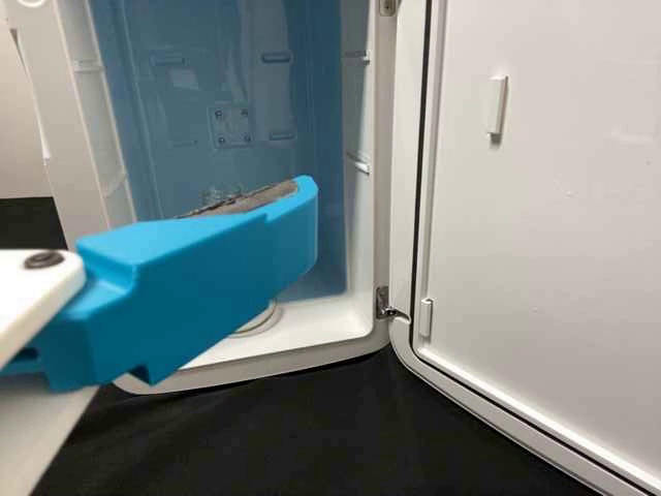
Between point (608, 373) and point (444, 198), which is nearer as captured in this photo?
point (608, 373)

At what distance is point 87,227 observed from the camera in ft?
1.101

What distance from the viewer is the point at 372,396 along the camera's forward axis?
0.393m

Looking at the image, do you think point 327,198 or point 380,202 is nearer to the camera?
point 380,202

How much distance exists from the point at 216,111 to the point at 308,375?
0.313 metres

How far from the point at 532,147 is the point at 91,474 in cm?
38.5

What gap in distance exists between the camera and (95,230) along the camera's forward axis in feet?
1.110

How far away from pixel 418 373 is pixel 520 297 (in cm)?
13.5

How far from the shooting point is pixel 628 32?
0.727 feet

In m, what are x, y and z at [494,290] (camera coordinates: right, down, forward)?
(0.120, 0.030, 0.323)

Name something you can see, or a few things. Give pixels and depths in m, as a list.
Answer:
- open door (547, 207): 0.276 m

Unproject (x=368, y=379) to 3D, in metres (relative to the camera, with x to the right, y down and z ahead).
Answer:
(0.038, 0.120, 0.413)

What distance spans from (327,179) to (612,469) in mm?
359

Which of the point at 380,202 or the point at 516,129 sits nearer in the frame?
the point at 516,129

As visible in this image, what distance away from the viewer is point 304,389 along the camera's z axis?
408 mm

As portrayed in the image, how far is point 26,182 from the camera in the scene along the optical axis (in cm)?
100.3

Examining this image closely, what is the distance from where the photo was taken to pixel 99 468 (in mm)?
345

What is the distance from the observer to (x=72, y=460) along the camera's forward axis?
1.160ft
